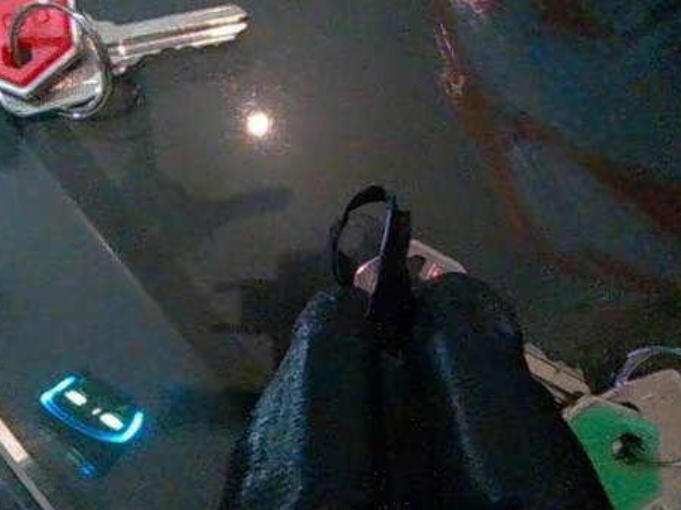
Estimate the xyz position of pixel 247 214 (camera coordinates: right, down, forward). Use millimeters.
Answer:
(-18, -8, 117)

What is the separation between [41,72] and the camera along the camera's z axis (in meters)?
0.11

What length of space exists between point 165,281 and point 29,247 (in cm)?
2.7

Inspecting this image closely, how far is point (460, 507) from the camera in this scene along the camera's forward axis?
61 mm

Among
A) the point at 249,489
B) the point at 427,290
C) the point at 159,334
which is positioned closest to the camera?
the point at 249,489

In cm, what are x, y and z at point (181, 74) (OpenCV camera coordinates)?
(-3.2, -3.6, 11.9)

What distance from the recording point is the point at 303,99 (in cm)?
12.0

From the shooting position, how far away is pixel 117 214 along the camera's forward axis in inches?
4.62

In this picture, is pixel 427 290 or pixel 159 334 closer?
pixel 427 290

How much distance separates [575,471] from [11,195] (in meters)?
0.11

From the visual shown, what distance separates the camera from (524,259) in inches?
4.68

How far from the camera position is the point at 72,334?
0.11 m

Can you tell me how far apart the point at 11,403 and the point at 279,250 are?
55mm

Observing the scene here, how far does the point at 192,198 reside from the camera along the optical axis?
118 millimetres

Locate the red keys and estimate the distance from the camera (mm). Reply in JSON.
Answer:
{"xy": [33, 38], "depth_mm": 108}

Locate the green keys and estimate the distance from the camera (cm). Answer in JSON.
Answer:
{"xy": [630, 443], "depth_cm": 10.2}

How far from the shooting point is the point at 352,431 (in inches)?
2.48

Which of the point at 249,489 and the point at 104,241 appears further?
the point at 104,241

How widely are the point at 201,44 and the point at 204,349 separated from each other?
6.0 centimetres
